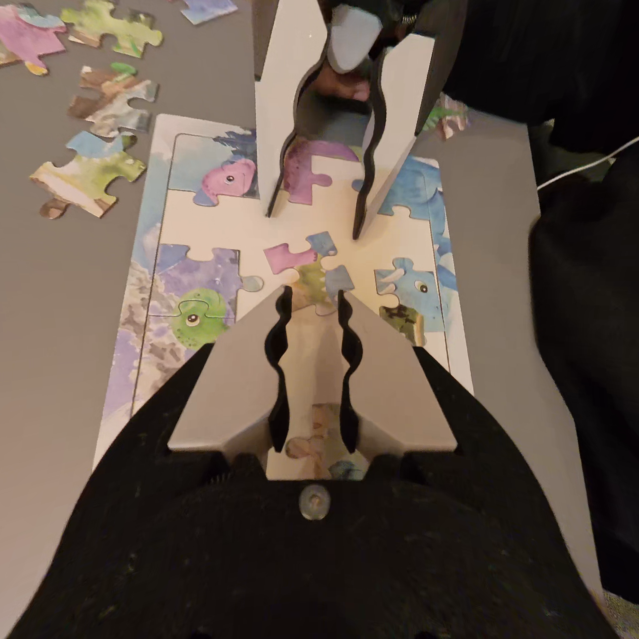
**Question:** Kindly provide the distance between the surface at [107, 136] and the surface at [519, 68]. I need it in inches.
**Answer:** About 13.0 inches, straight-line.

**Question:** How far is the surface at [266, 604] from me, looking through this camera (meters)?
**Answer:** Looks like 0.039 meters.

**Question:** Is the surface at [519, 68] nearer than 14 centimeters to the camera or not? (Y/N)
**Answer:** N

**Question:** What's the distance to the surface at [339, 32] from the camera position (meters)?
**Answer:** That's 0.147 meters.

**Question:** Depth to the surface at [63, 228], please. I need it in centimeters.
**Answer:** Around 15.5 centimeters.

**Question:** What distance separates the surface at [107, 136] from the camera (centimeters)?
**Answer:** 17.4 centimeters, roughly.

